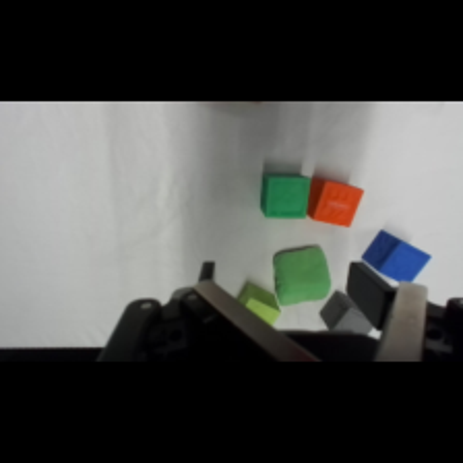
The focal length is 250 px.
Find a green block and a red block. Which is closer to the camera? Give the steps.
Green block: pixel (302, 275), depth ~ 37.9 cm
Red block: pixel (335, 203), depth ~ 33.2 cm
Compare the depths: 33.2 < 37.9
Closer: red block
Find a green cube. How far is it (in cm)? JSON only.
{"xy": [259, 300], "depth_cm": 38.2}
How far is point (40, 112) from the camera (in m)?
0.331
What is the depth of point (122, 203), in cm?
37.4
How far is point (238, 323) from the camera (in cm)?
8.4
